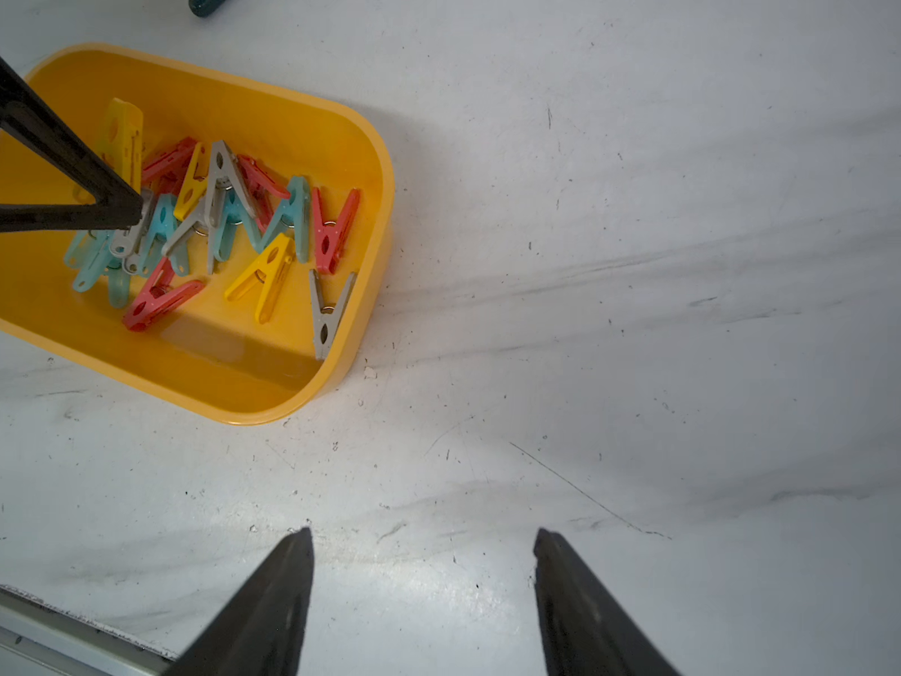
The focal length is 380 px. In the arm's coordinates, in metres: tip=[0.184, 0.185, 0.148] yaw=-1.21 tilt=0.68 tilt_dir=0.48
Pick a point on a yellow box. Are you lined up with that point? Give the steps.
Yellow box: at (236, 369)
Spot straight below the gripper: (449, 478)
Gap right in the picture ≈ -0.141 m
Gap up in the picture ≈ 0.062 m
Picture right, in the arm's axes = (cos(yaw), sin(yaw)) = (cos(-1.21), sin(-1.21)) = (0.353, -0.936)
Picture up, in the arm's axes = (-sin(yaw), cos(yaw)) = (0.936, 0.353)
Move = gap right × picture right + gap up × picture up = -0.141 × (0.353, -0.936) + 0.062 × (0.936, 0.353) = (0.008, 0.154) m
New position = tip + move = (0.184, 0.185) + (0.008, 0.154) = (0.192, 0.339) m
Distance to move = √(0.008² + 0.154²) = 0.154 m
Lined up (within 0.02 m)? 0.154 ≥ 0.02, so no
